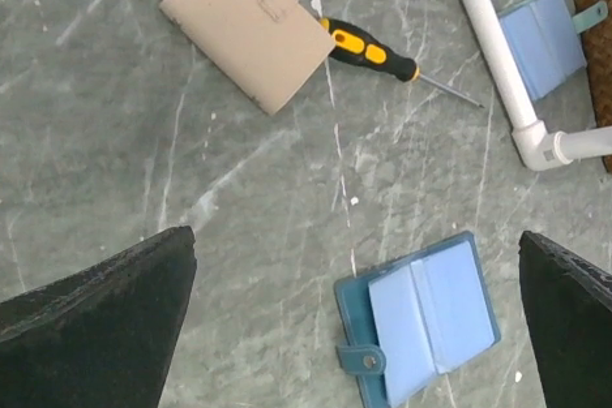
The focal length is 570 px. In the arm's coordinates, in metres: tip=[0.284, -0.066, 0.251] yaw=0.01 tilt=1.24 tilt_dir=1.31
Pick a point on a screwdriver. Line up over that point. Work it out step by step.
Screwdriver: pixel (360, 51)
Going straight down, the gripper lands at: (121, 284)
Gap right in the picture ≈ 0.148 m
Gap up in the picture ≈ 0.186 m
Picture right, in the arm's axes = (cos(yaw), sin(yaw)) = (cos(0.01), sin(0.01)) = (1.000, 0.010)
Picture up, in the arm's axes = (-sin(yaw), cos(yaw)) = (-0.010, 1.000)
Move = gap right × picture right + gap up × picture up = 0.148 × (1.000, 0.010) + 0.186 × (-0.010, 1.000) = (0.146, 0.187) m
New position = tip + move = (0.284, -0.066) + (0.146, 0.187) = (0.430, 0.121) m
Length of the move = √(0.146² + 0.187²) = 0.237 m
Already lined up (within 0.02 m)? 0.237 ≥ 0.02, so no
